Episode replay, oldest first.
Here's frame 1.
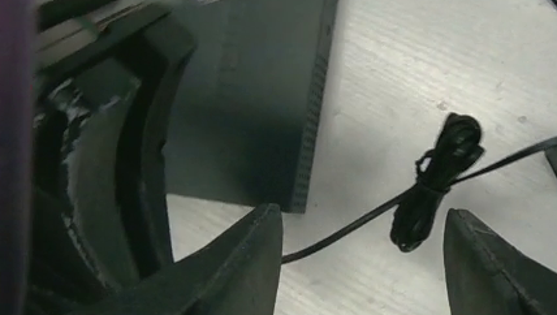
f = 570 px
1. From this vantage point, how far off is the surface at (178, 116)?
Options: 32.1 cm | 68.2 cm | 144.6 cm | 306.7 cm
32.1 cm
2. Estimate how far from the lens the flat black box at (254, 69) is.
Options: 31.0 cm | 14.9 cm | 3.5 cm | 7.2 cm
31.0 cm
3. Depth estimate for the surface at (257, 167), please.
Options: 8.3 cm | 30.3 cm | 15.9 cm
30.3 cm
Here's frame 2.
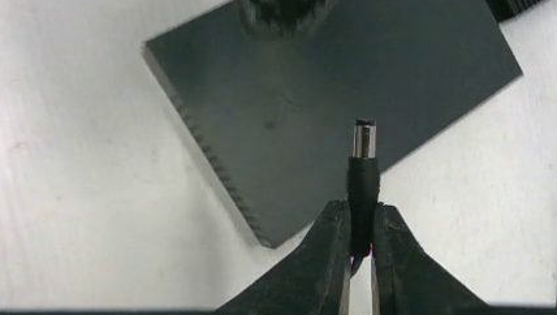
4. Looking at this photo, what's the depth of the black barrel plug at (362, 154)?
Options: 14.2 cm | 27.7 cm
14.2 cm
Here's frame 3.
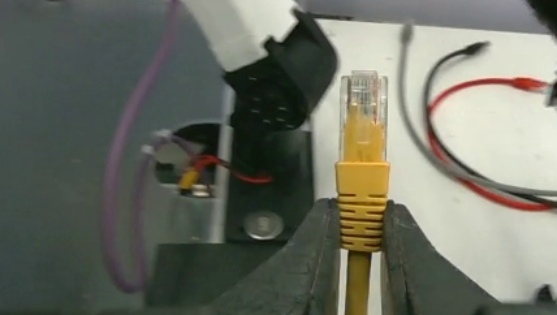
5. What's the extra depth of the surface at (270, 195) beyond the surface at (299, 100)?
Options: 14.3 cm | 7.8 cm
7.8 cm
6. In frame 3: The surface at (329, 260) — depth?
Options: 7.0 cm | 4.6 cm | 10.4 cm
10.4 cm
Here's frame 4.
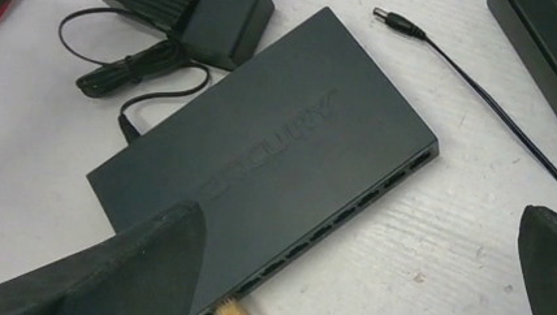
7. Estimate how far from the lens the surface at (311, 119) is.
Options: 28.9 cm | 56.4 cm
28.9 cm
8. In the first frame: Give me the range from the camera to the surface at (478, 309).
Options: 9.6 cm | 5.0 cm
9.6 cm
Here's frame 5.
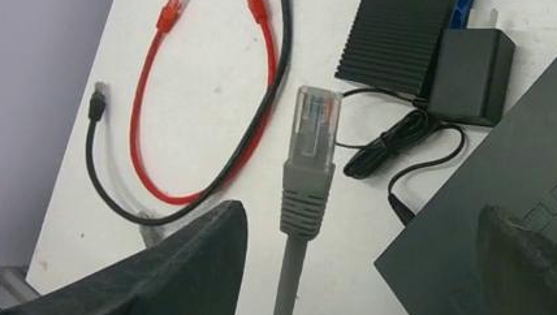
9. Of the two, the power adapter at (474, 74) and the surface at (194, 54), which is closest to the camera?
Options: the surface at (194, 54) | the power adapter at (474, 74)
the power adapter at (474, 74)
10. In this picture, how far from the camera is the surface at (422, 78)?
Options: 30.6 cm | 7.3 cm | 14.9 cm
30.6 cm
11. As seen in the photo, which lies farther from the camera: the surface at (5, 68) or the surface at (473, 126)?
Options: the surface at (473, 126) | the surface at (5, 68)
the surface at (5, 68)
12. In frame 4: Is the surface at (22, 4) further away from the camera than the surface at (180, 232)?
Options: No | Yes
Yes
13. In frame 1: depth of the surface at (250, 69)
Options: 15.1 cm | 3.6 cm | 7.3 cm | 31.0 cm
31.0 cm
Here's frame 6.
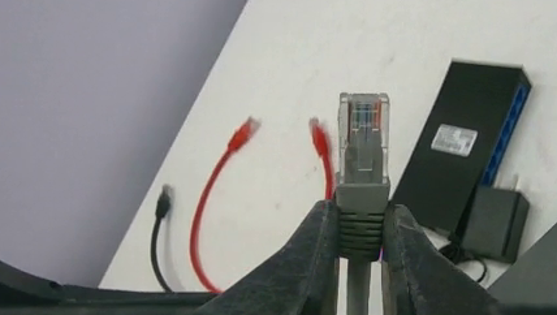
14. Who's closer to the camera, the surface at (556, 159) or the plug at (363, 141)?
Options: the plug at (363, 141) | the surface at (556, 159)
the plug at (363, 141)
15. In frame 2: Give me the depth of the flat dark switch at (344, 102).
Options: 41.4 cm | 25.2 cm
25.2 cm
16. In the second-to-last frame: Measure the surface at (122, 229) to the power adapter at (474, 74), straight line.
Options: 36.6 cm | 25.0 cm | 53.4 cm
36.6 cm
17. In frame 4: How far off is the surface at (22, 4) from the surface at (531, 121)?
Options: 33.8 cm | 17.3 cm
33.8 cm
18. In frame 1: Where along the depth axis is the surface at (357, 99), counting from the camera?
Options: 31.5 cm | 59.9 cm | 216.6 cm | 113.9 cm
31.5 cm
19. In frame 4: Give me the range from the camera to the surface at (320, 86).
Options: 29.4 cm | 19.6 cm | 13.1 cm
29.4 cm
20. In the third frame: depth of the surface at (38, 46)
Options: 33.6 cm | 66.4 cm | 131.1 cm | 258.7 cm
66.4 cm
